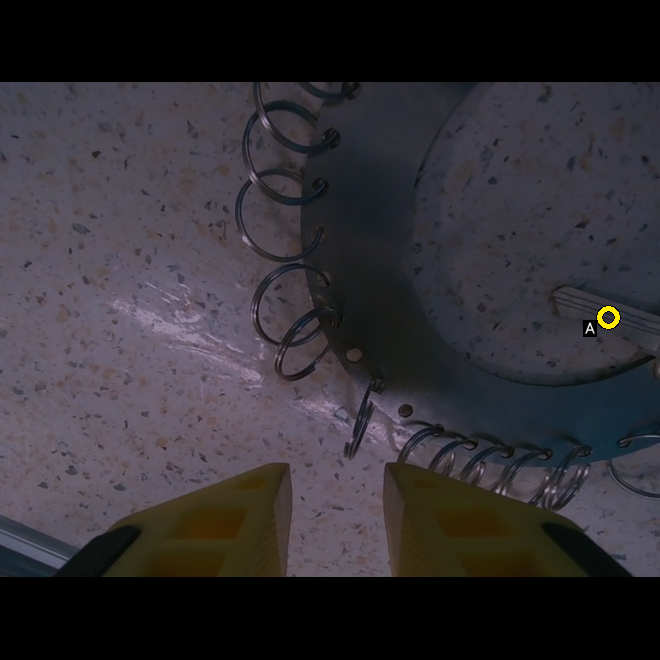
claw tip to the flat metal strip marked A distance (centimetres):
8.5
